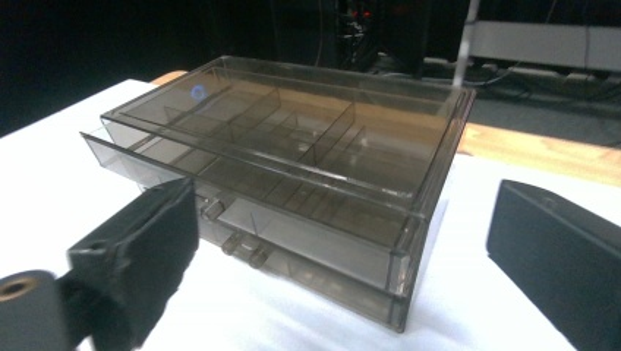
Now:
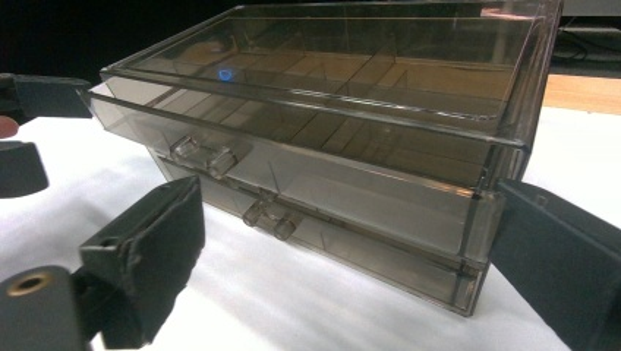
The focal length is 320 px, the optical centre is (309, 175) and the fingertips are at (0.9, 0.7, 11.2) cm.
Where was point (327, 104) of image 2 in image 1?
[291, 170]
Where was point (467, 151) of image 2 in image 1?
[393, 217]
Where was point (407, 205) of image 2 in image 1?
[352, 254]
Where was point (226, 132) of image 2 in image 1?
[216, 187]
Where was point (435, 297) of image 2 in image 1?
[376, 317]
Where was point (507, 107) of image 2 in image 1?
[421, 186]
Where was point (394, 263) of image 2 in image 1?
[345, 290]
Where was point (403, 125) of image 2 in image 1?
[345, 193]
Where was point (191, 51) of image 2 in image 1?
[178, 98]
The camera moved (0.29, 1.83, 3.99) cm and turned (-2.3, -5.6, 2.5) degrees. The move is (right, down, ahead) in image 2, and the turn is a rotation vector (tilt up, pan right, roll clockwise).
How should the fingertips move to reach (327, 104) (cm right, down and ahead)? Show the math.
Match in image 1: (291, 170)
Lens distortion: small
Without the rotation = (291, 170) rotated by (2.3, 5.6, -2.5) degrees = (322, 157)
Shift in y = 157 - 104 = 53 px
Pixels from centre = 157 - 175 = -18 px
Depth = (focal length × move down - pixels from centre × move ahead) / shift = (320 × 1.83 - (-18) × 3.99) / 53 = (585.6 - (-71.82)) / 53 = 657.42 / 53 = 12.4 cm
Right of the camera = (x - centre x) × depth / focal length = (327 - 309) × 12.4 / 320 = 0.7 cm
Down from the camera = (y - centre y) × depth / focal length = (104 - 175) × 12.4 / 320 = -2.8 cm
From the fingertips = (right, down, depth) - fingertips = (0.7, -2.8, 12.4) - (0.9, 0.7, 11.2) = (-0.2, -3.5, 1.2) cm
If I closed now, would that point be between the fingertips? no
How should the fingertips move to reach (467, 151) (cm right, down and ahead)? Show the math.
Match in image 1: (393, 217)
Lens distortion: small
Without the rotation = (393, 217) rotated by (2.3, 5.6, -2.5) degrees = (429, 201)
Shift in y = 201 - 151 = 50 px
Pixels from centre = 201 - 175 = 26 px
Depth = (focal length × move down - pixels from centre × move ahead) / shift = (320 × 1.83 - 26 × 3.99) / 50 = (585.6 - 103.74) / 50 = 481.86 / 50 = 9.6 cm
Right of the camera = (x - centre x) × depth / focal length = (467 - 309) × 9.6 / 320 = 4.7 cm
Down from the camera = (y - centre y) × depth / focal length = (151 - 175) × 9.6 / 320 = -0.7 cm
From the fingertips = (right, down, depth) - fingertips = (4.7, -0.7, 9.6) - (0.9, 0.7, 11.2) = (3.8, -1.4, -1.6) cm
If I closed now, would that point be between the fingertips? no
